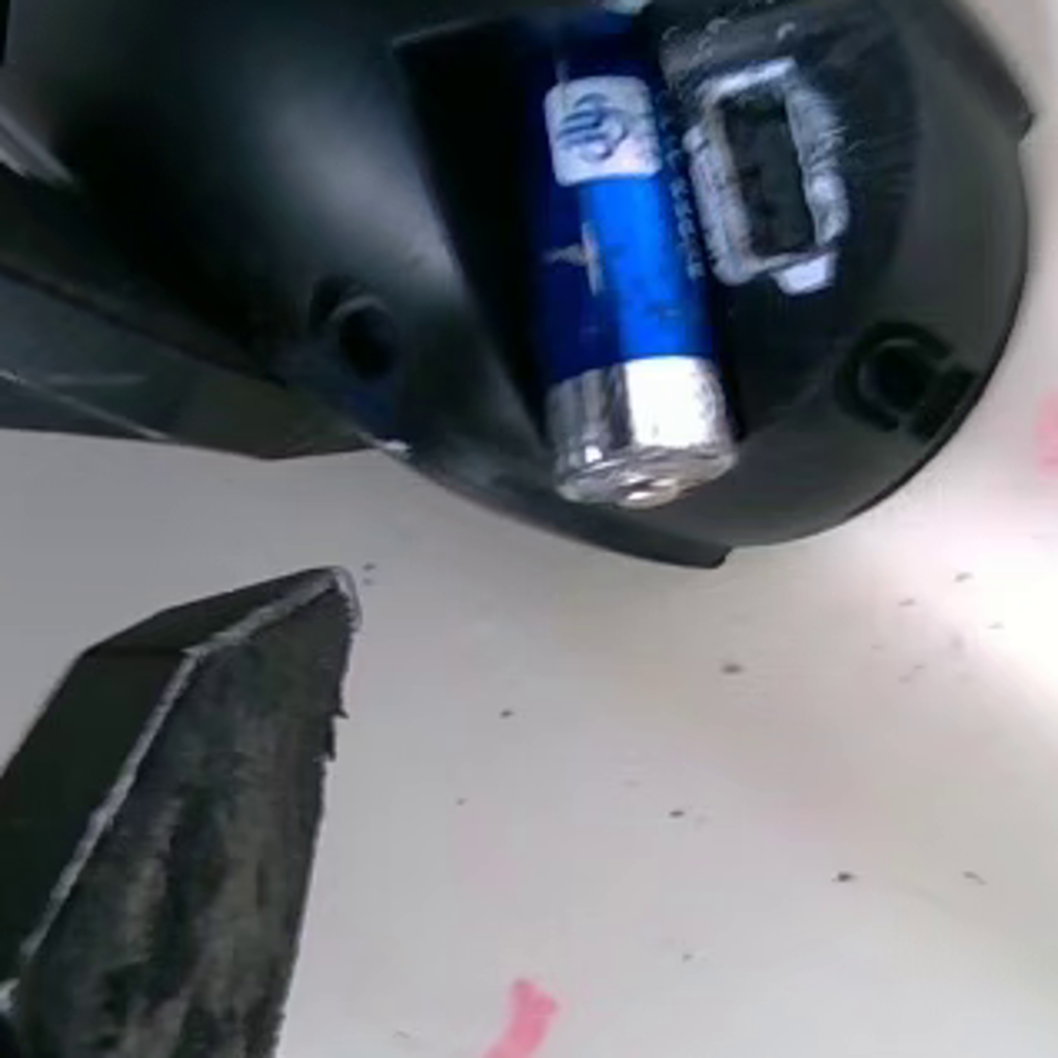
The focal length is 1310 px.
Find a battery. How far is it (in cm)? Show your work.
Pixel: (640, 424)
Edge pixels: (567, 23), (653, 504)
Size in the image = sqrt((653 - 567)^2 + (504 - 23)^2) = 489 px
True size ≈ 3.8 cm
Depth = focal length * true size / size in the image = 1310 * 3.8 / 489 = 10.2 cm
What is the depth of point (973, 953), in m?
0.125
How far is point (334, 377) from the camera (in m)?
0.105
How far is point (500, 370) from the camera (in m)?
0.102
